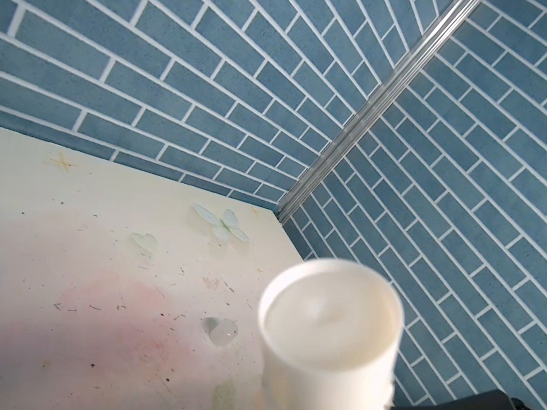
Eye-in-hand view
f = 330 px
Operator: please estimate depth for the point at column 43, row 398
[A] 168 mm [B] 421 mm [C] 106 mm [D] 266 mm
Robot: D
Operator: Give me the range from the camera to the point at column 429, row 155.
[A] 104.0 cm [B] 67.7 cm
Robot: B
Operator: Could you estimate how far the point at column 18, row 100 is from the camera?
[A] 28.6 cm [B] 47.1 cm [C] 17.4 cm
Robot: B
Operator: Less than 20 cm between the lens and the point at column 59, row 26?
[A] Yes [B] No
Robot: B
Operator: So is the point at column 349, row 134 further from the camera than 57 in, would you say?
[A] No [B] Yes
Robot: A
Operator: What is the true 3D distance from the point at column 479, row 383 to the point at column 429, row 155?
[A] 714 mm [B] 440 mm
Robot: B
